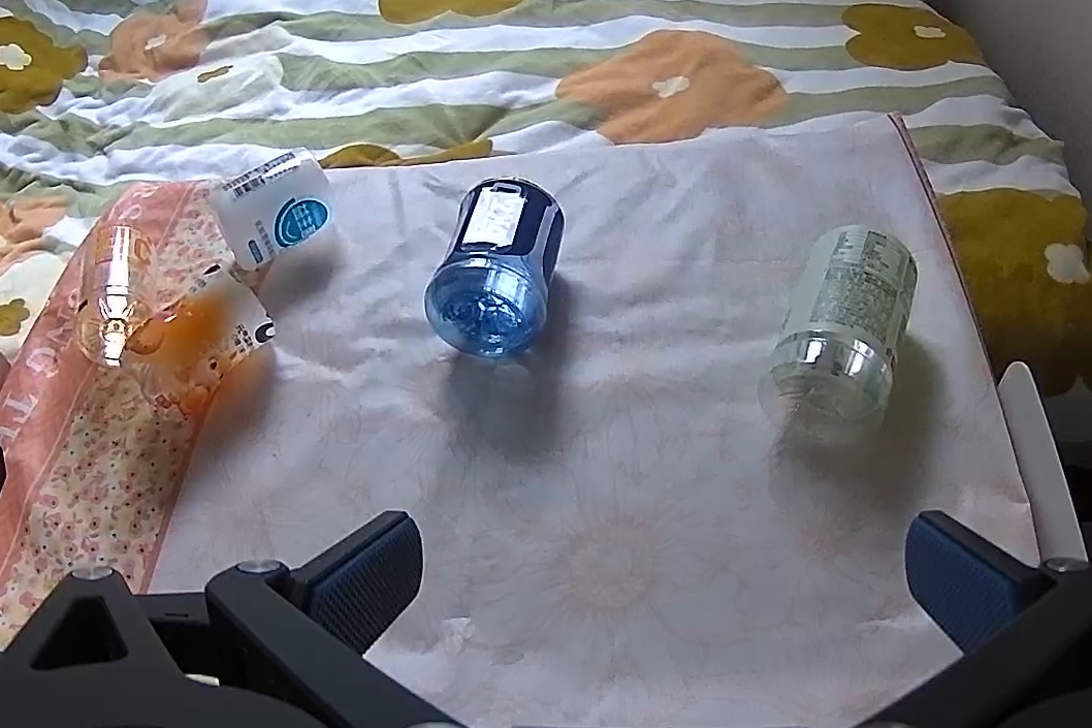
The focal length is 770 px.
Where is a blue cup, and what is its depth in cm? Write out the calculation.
Position in the image: (499, 282)
Opposite edges: (466, 354), (534, 184)
Apparent size = √((534 - 466)² + (354 - 184)²) = 183 px
Real size ≈ 10.0 cm
Depth = focal length · real size / apparent size = 770 · 10.0 / 183 = 42.1 cm
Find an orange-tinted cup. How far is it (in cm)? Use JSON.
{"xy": [220, 334], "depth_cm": 37.2}
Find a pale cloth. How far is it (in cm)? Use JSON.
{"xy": [628, 561], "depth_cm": 33.7}
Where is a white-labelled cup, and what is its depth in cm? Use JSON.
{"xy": [282, 215], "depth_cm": 44.2}
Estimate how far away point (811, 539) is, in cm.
34.3
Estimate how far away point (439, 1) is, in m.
1.08
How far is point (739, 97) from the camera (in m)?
0.91
